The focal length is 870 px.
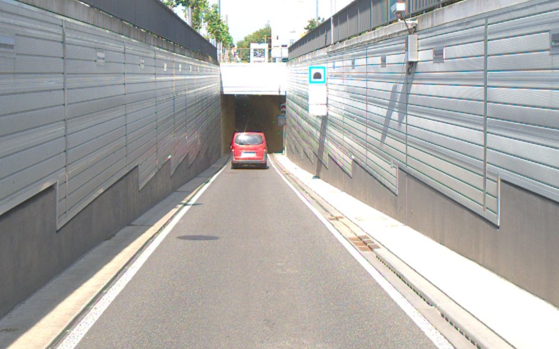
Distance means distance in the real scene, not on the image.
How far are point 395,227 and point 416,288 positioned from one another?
225 inches

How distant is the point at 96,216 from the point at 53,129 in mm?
2921

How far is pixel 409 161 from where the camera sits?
1528 centimetres

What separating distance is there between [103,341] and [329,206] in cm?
1336

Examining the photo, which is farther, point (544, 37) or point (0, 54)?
point (544, 37)

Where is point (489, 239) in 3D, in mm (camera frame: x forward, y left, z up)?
(10252, -2457, -723)

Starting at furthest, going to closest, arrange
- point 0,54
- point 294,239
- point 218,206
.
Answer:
point 218,206, point 294,239, point 0,54

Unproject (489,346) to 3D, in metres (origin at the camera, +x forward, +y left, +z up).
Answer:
(6.63, -1.58, -1.23)

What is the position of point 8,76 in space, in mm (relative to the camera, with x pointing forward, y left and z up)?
(7422, 2332, 807)

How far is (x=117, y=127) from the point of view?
13.7 m

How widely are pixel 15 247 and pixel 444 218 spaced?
681 centimetres

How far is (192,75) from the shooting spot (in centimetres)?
3257

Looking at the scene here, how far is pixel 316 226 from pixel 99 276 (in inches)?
254

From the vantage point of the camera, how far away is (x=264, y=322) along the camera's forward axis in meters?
7.36

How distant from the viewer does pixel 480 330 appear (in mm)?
7111

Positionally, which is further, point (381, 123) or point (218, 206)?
point (218, 206)

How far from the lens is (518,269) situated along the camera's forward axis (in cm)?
917

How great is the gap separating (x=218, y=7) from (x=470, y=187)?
229 ft

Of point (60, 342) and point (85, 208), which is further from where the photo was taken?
point (85, 208)

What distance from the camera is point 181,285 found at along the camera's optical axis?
9.22 meters

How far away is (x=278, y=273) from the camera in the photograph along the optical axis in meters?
10.1

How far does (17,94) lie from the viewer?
25.1ft

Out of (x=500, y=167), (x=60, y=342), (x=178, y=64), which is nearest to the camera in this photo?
(x=60, y=342)
